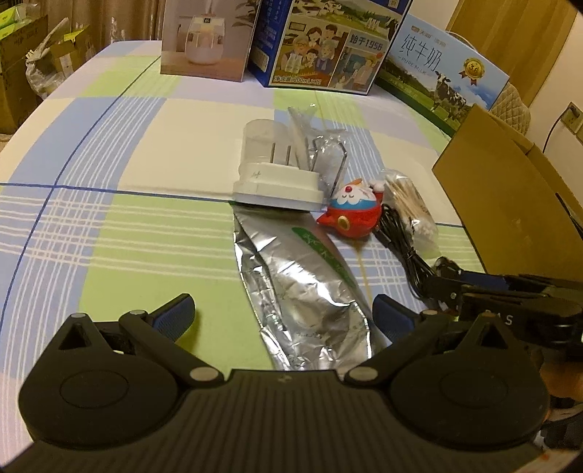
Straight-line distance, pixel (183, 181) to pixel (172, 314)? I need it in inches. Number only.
5.9
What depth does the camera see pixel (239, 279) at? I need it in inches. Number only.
7.6
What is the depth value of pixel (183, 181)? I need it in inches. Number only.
9.2
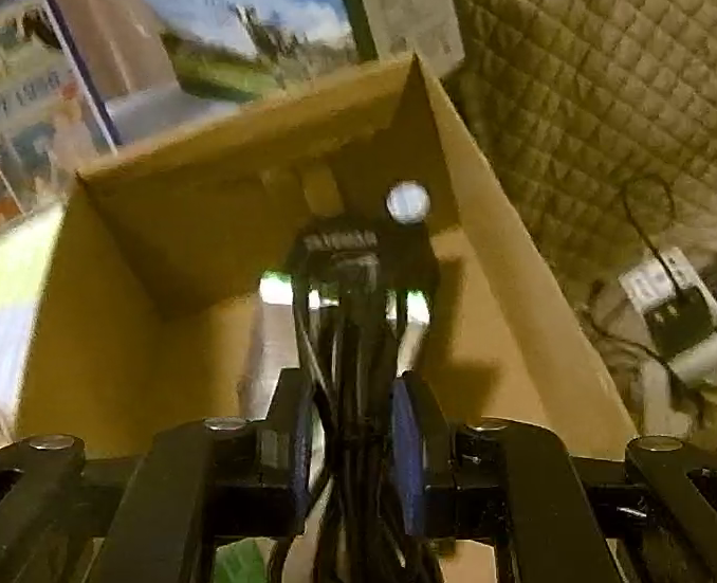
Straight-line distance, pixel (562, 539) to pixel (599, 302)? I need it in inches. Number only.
31.5
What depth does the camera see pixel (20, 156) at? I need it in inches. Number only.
24.9
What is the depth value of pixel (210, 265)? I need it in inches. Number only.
19.7
